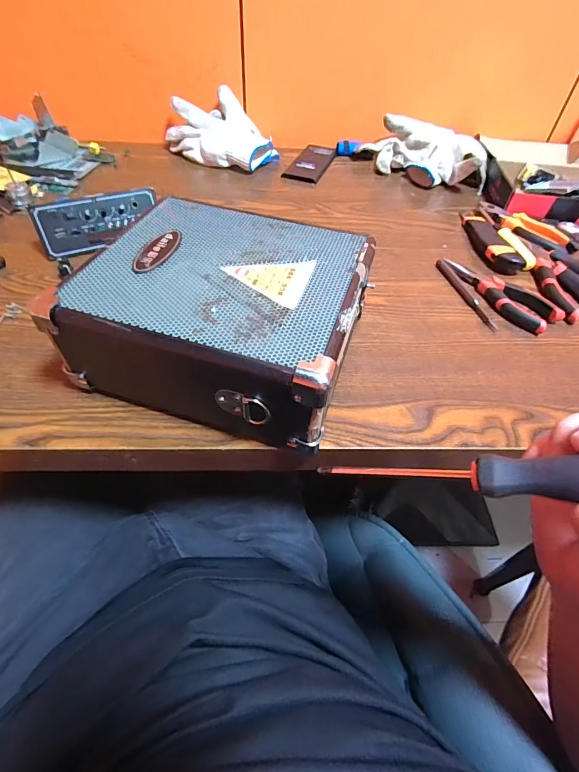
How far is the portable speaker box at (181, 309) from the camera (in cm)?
36.9
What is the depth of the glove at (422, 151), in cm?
69.1
